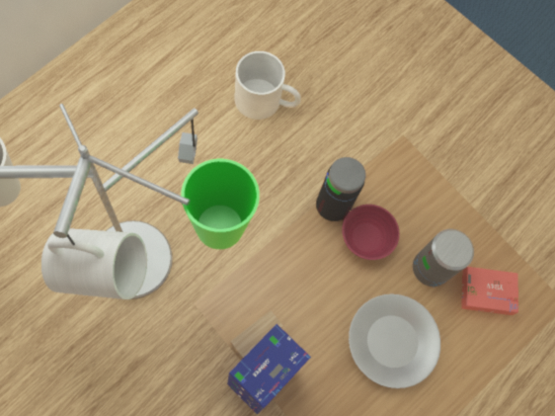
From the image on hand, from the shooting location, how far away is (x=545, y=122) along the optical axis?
1285 mm

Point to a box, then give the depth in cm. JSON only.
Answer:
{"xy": [267, 369], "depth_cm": 92.9}

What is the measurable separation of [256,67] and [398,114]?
0.897 feet

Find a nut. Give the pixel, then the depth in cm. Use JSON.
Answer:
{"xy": [187, 148], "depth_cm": 96.2}

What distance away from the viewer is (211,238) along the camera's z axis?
29.71 inches

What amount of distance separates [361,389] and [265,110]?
0.497m

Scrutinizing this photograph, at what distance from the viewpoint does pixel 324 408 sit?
3.550 feet

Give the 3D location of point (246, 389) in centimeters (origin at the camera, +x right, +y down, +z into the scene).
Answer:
(-4.1, 24.1, 91.8)

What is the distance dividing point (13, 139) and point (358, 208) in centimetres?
60.2

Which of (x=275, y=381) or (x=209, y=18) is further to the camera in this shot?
(x=209, y=18)

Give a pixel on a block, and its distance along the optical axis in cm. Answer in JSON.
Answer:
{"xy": [254, 334], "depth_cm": 109.4}

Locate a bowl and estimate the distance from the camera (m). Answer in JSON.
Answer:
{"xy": [370, 231], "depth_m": 1.181}

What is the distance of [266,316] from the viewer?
110.5 centimetres

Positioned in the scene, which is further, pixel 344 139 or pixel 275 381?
pixel 344 139

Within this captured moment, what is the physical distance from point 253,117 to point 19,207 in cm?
42.6

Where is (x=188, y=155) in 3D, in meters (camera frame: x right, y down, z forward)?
(-0.125, -0.073, 0.965)

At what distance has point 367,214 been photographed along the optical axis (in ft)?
3.866

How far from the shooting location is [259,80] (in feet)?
4.135

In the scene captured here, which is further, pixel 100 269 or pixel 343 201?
pixel 343 201

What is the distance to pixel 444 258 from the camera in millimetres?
1051

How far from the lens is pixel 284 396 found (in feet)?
3.553
